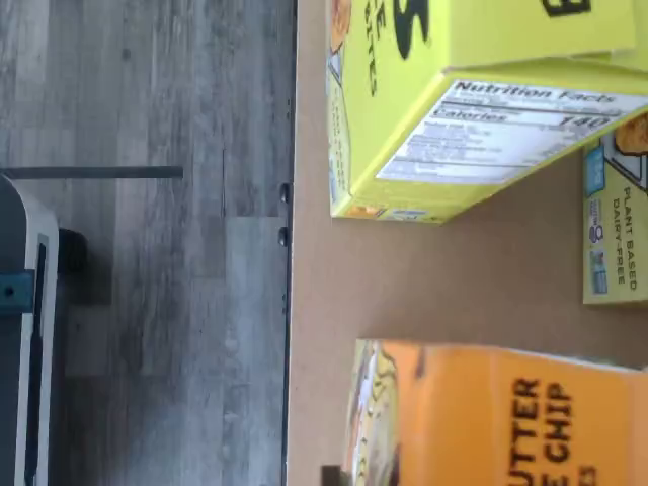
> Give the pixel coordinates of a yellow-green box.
(457, 101)
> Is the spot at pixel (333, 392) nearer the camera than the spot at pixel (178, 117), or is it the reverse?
spot at pixel (333, 392)
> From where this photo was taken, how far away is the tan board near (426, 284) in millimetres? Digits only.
259
